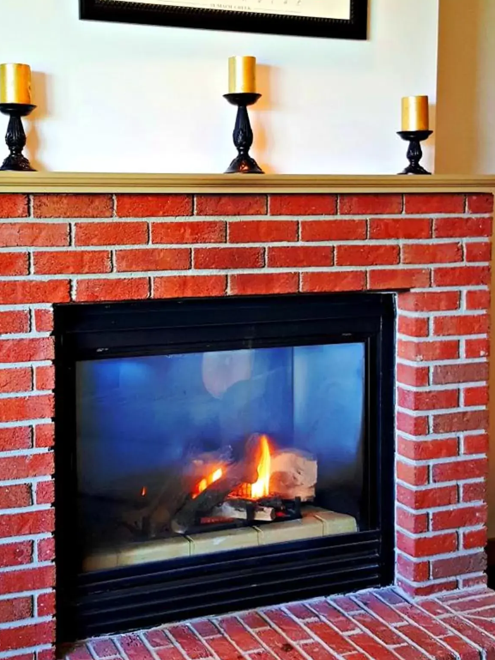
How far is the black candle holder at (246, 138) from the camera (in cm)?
221.3
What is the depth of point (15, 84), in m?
1.99
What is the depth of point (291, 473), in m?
2.47
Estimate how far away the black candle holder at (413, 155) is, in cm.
238.3
